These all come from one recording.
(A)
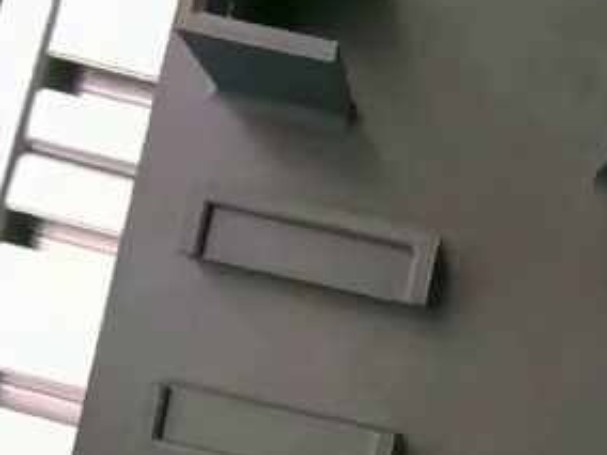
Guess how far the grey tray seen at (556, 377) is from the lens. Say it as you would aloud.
nineteen centimetres
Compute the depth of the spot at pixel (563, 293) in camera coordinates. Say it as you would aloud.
twenty centimetres
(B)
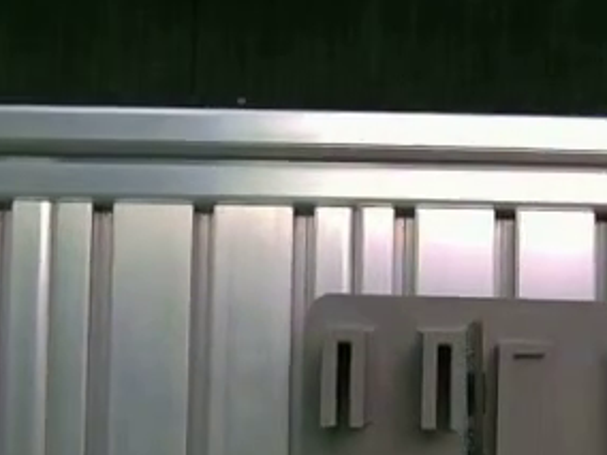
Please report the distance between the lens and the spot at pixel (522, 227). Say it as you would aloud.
thirty-three centimetres
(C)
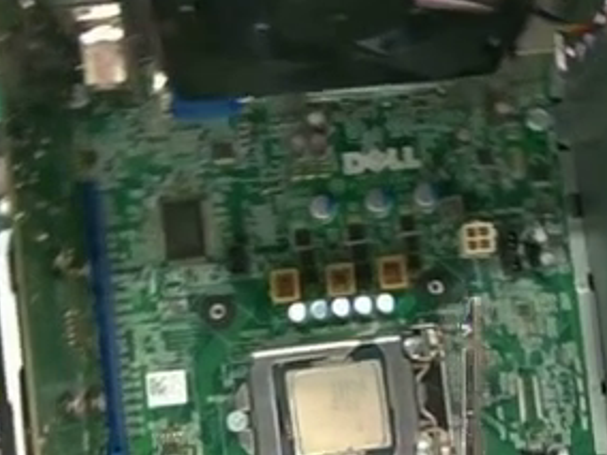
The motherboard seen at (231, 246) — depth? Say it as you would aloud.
thirty centimetres
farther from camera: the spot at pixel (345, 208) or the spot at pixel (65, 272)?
the spot at pixel (345, 208)
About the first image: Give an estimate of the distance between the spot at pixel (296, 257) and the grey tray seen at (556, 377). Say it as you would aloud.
seven centimetres
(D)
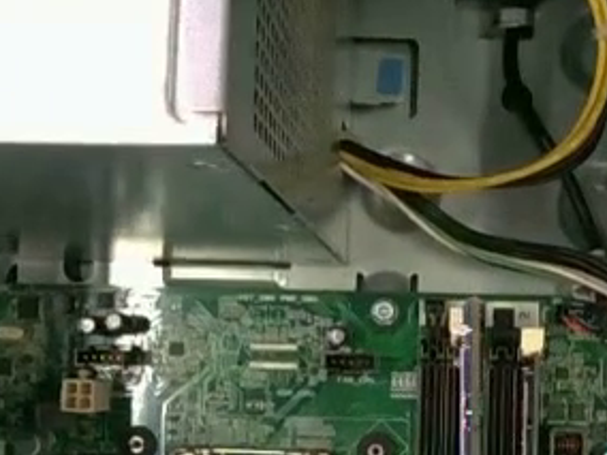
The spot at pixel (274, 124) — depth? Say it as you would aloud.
seventeen centimetres
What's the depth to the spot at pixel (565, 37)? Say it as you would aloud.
twenty-eight centimetres
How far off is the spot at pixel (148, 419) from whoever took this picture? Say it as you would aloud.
twenty-seven centimetres
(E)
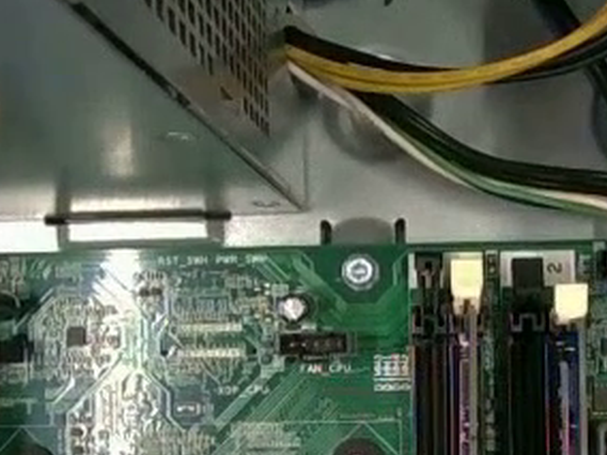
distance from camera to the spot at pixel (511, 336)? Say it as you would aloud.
seventeen centimetres
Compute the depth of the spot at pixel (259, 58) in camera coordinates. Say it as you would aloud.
sixteen centimetres
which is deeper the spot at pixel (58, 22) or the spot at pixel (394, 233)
the spot at pixel (394, 233)
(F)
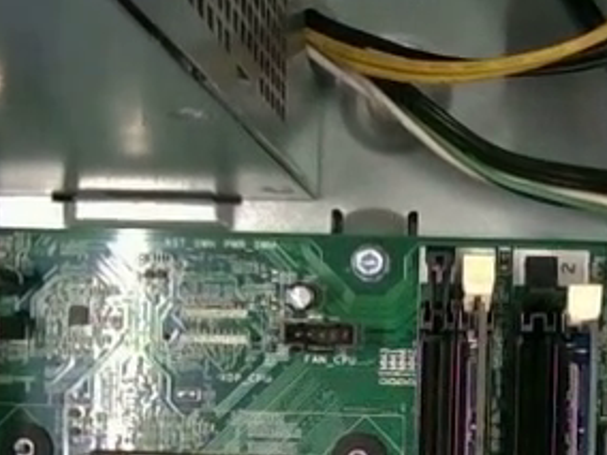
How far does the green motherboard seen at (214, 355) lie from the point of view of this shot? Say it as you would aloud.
nineteen centimetres
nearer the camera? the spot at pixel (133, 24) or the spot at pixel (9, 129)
the spot at pixel (133, 24)
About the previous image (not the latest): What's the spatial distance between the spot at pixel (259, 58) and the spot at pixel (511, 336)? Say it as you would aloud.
seven centimetres
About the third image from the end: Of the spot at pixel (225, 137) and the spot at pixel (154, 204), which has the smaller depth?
the spot at pixel (225, 137)
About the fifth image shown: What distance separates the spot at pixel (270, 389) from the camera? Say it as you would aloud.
nineteen centimetres
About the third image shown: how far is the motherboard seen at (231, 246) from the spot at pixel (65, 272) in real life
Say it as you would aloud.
six centimetres
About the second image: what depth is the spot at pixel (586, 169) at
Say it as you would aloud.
thirty-three centimetres
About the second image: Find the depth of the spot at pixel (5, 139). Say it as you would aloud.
thirty-six centimetres
